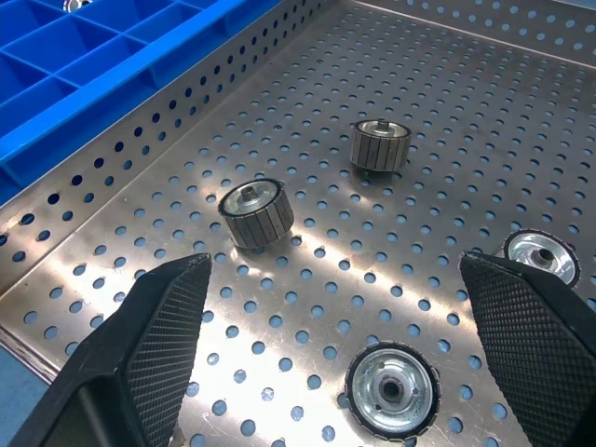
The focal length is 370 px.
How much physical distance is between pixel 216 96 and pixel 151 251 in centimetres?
15.9

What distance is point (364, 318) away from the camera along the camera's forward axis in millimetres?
219

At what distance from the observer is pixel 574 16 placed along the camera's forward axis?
374 millimetres

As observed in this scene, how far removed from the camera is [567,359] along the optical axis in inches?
2.53

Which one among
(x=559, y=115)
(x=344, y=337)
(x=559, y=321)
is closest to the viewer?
(x=559, y=321)

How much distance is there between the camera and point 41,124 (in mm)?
222

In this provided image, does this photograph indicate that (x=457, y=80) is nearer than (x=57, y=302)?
No

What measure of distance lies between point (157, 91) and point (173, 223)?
103 mm

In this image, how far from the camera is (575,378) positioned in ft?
0.21

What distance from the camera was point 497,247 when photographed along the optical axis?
0.806 ft

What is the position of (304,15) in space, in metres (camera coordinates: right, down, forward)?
(0.012, -0.228, 0.401)

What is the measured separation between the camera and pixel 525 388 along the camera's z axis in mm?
73

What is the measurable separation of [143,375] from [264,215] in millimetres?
173

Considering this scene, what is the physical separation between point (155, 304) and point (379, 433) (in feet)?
0.52

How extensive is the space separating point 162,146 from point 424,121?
223mm

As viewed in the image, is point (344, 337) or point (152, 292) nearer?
point (152, 292)

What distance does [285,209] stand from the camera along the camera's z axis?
0.798 feet

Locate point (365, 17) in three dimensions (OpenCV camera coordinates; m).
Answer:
(0.085, -0.242, 0.430)

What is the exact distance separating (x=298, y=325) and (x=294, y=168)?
12.7 centimetres

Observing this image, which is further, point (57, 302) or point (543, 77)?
point (543, 77)

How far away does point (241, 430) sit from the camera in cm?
18.7

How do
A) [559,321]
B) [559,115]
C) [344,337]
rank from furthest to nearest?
[559,115], [344,337], [559,321]

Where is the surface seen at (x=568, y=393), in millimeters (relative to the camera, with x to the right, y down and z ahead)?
(49, 30, 64)
